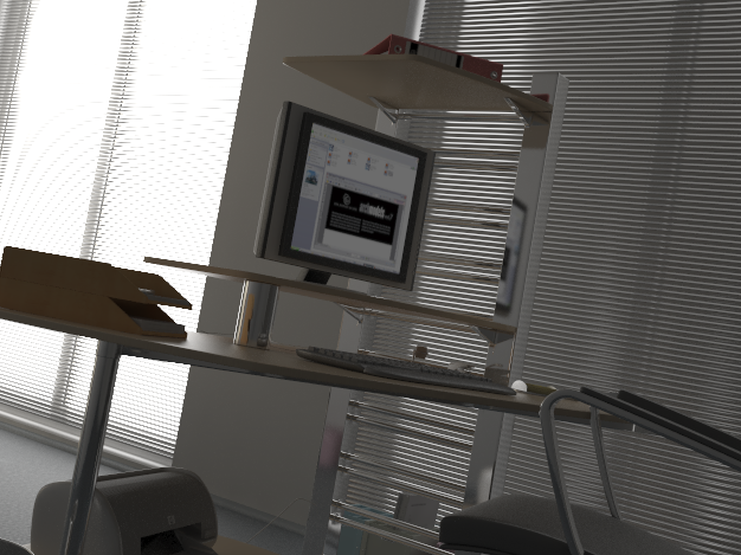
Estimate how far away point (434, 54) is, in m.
2.736
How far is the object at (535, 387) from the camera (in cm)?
254.6
